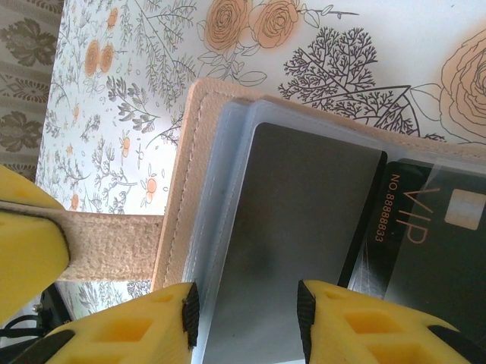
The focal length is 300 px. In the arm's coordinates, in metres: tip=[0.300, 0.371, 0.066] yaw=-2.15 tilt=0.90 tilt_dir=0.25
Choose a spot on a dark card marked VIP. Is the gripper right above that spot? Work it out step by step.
Dark card marked VIP: pixel (429, 251)
Going straight down, the gripper lands at: (248, 294)
Offset right in the image: about 0.044 m
Offset up in the image: about 0.012 m
Image right, in the arm's axes = (cos(yaw), sin(yaw)) = (cos(-2.15), sin(-2.15)) = (-0.547, -0.837)
Image up, in the arm's axes = (-sin(yaw), cos(yaw)) = (0.837, -0.547)
Move = offset right * image right + offset up * image up = 0.044 * (-0.547, -0.837) + 0.012 * (0.837, -0.547) = (-0.014, -0.043) m
New position = tip + move = (0.300, 0.371) + (-0.014, -0.043) = (0.286, 0.328) m
Distance to move = sqrt((-0.014)^2 + (-0.043)^2) = 0.045 m
Lined up (within 0.02 m)? 0.045 >= 0.02, so no
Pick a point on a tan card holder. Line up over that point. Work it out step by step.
Tan card holder: pixel (199, 143)
Going straight down, the gripper lands at: (248, 294)
Offset right in the image: about 0.005 m (as if seen from straight overhead; perspective puts the point's pixel left of the landing spot)
Offset up in the image: about 0.044 m
Image right, in the arm's axes = (cos(yaw), sin(yaw)) = (cos(-2.15), sin(-2.15)) = (-0.547, -0.837)
Image up, in the arm's axes = (-sin(yaw), cos(yaw)) = (0.837, -0.547)
Move = offset right * image right + offset up * image up = 0.005 * (-0.547, -0.837) + 0.044 * (0.837, -0.547) = (0.034, -0.028) m
New position = tip + move = (0.300, 0.371) + (0.034, -0.028) = (0.334, 0.343) m
Distance to move = sqrt(0.034^2 + (-0.028)^2) = 0.044 m
Lined up already (within 0.02 m)? 0.044 >= 0.02, so no
